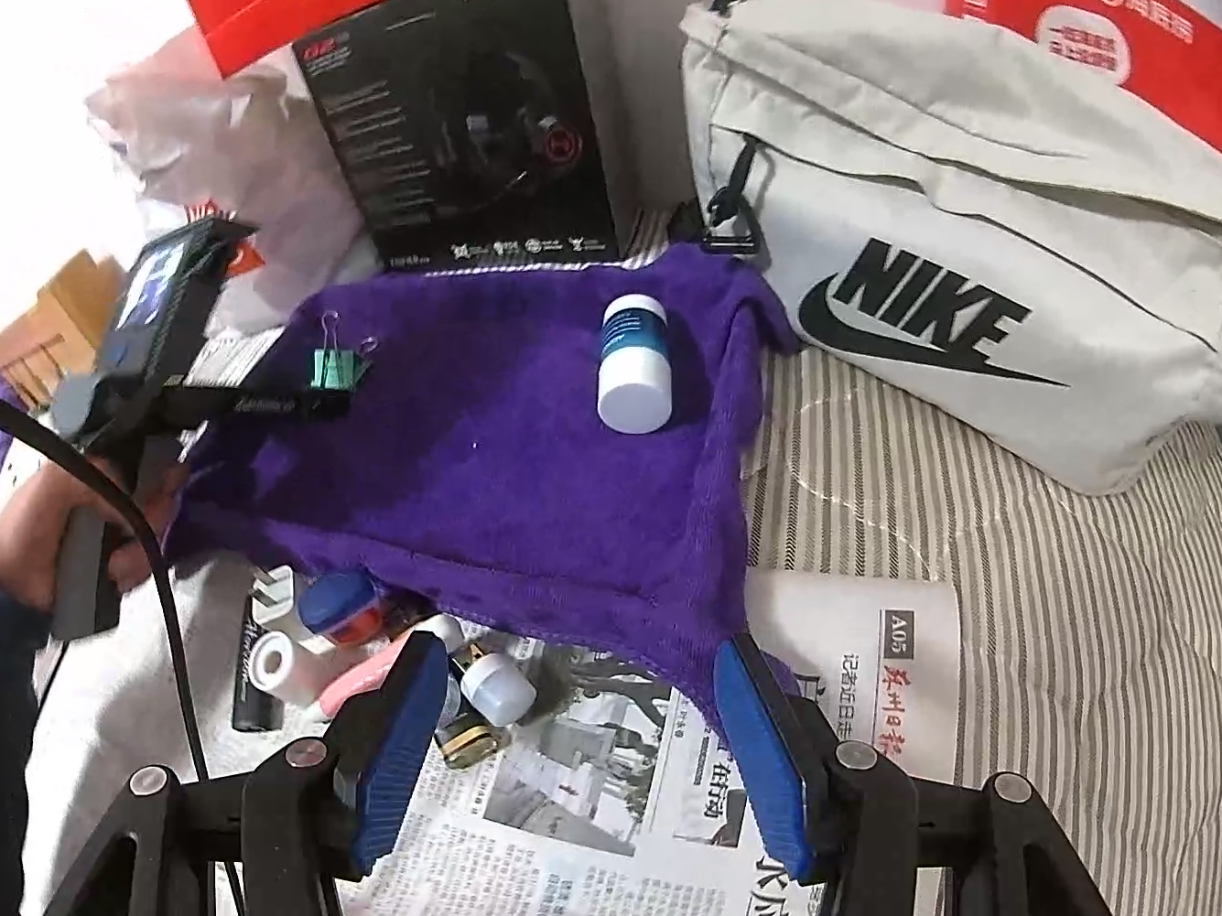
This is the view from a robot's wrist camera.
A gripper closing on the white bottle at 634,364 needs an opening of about 3.4 centimeters.
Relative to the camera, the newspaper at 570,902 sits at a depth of 16.6 centimeters.
